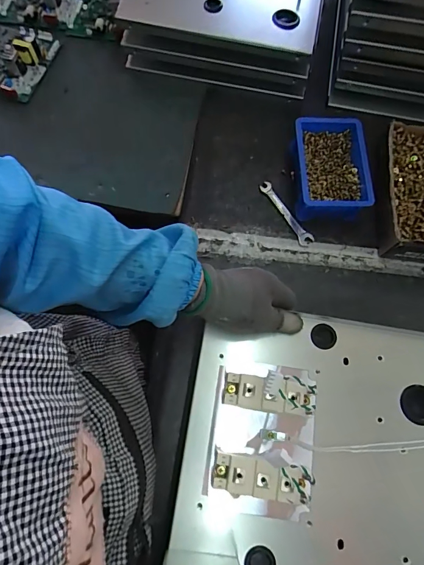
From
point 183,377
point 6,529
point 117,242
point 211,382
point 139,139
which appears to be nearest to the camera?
point 6,529

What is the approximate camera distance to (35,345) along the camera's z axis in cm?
19.4

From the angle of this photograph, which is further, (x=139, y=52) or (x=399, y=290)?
(x=139, y=52)

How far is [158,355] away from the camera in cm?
49.7

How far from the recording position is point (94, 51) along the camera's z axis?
0.66 m

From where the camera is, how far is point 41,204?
0.29 metres

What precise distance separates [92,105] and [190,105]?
0.16m

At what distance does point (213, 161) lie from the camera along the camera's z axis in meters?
0.60

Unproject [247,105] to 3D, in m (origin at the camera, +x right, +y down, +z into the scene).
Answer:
(0.061, -0.302, 0.639)

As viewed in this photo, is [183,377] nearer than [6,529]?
No

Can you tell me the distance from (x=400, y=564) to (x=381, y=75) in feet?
2.18

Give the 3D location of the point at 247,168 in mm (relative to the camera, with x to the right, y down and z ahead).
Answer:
(57, -183, 603)

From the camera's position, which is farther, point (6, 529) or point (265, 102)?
point (265, 102)

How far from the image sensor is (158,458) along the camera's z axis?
0.44 metres

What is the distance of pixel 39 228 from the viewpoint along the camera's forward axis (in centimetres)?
29.2

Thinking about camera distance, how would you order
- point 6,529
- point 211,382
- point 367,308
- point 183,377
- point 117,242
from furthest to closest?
point 367,308, point 183,377, point 211,382, point 117,242, point 6,529

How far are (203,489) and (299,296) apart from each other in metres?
0.27

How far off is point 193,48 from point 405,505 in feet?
2.24

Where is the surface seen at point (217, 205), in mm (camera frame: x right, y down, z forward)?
(9, -118, 576)

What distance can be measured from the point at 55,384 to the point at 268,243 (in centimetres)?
40.3

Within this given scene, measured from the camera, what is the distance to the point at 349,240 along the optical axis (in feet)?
1.86

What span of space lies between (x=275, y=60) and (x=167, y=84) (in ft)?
0.60

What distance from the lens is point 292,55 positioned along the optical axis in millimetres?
585
